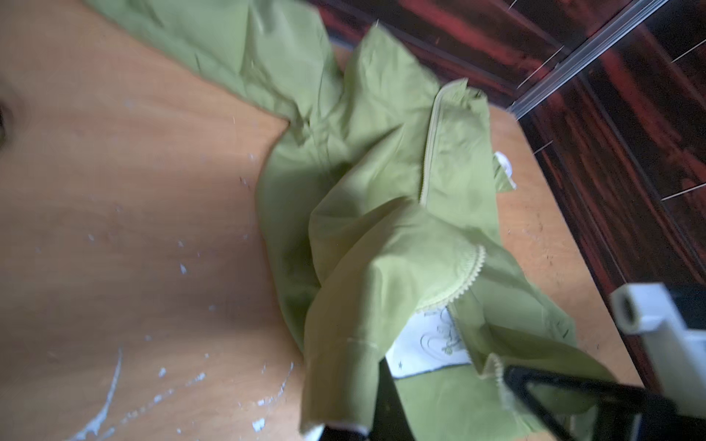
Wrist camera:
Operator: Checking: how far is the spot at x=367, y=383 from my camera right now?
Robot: 0.072 m
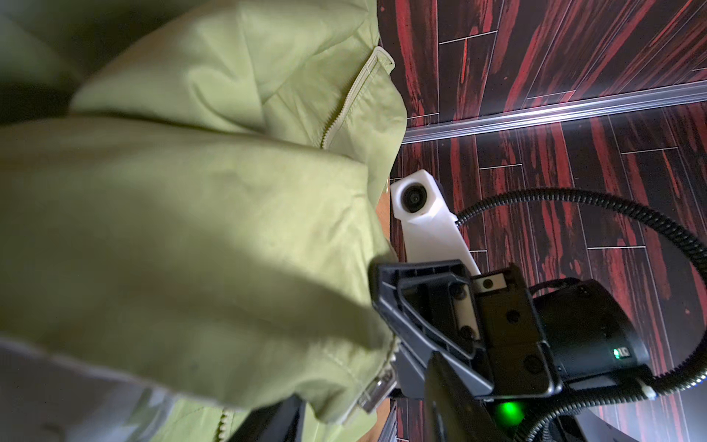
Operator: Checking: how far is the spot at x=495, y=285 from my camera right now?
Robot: 0.153 m
